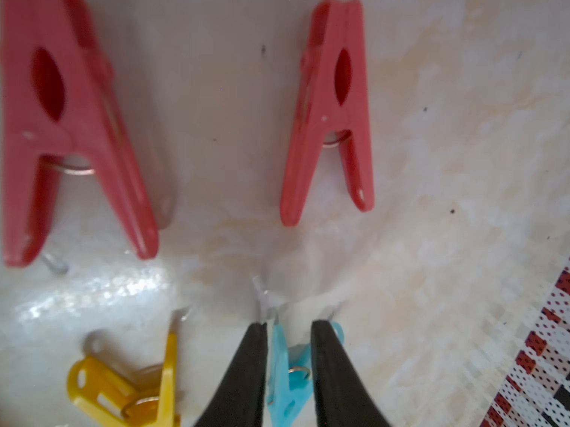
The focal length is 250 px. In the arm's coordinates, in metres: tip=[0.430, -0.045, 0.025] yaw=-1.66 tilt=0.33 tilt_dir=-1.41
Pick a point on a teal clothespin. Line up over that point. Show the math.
Teal clothespin: pixel (278, 351)
Where the gripper would land: (280, 325)
Gap right in the picture ≈ -0.002 m
Gap up in the picture ≈ -0.008 m
Picture right, in the arm's axes = (cos(yaw), sin(yaw)) = (cos(-1.66), sin(-1.66)) = (-0.089, -0.996)
Picture up, in the arm's axes = (-sin(yaw), cos(yaw)) = (0.996, -0.089)
Move = gap right × picture right + gap up × picture up = -0.002 × (-0.089, -0.996) + (-0.008) × (0.996, -0.089) = (-0.008, 0.003) m
Target = tip + move = (0.430, -0.045) + (-0.008, 0.003) = (0.422, -0.042) m
Length of the move = √((-0.008)² + 0.003²) = 0.009 m
Lined up before the move (within 0.02 m)? 0.009 < 0.02, so yes
